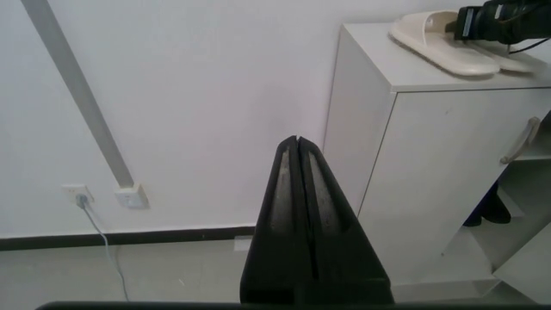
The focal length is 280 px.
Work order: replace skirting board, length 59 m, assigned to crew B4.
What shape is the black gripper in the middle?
Tapered, narrowing to a point

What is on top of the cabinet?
A pair of cream-coloured slippers is on top of it, with a black object on them.

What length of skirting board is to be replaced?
59 m

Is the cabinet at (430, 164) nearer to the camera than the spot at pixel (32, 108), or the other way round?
cabinet at (430, 164)

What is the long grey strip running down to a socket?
A cable cover on the wall

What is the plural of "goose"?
Geese

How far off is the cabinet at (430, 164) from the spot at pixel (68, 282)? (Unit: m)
1.025

